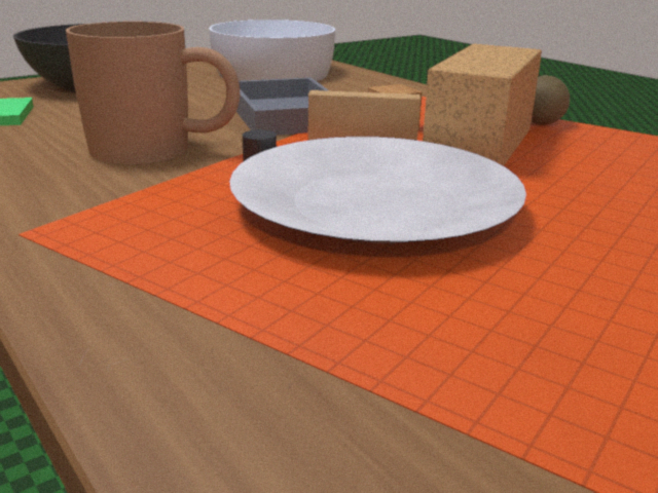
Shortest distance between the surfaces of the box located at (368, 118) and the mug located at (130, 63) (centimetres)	5 centimeters
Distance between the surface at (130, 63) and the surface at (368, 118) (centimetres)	18 centimeters
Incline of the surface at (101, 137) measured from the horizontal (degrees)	85 deg
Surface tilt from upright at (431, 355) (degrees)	90 deg
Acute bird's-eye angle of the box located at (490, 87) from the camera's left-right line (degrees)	65 deg
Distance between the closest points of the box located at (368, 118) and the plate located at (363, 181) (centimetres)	2 centimeters
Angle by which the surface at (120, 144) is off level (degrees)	85 deg
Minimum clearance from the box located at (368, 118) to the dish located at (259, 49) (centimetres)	21 centimeters
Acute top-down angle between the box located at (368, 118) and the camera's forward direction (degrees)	85 deg
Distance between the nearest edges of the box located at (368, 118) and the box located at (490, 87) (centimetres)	1 centimeter
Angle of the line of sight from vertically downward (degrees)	64 deg
